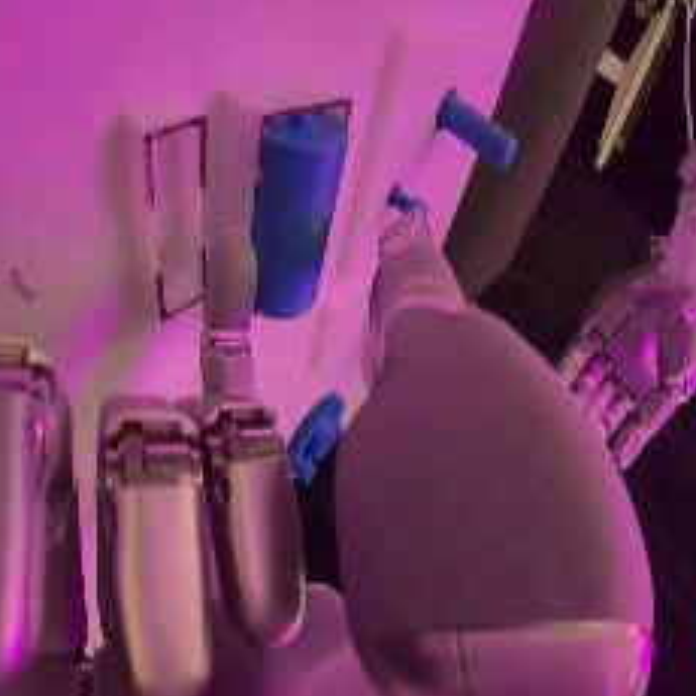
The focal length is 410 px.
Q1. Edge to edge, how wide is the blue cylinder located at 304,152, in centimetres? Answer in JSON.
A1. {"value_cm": 2.6}

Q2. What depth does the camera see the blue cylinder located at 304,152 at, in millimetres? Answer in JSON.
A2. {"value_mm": 118}

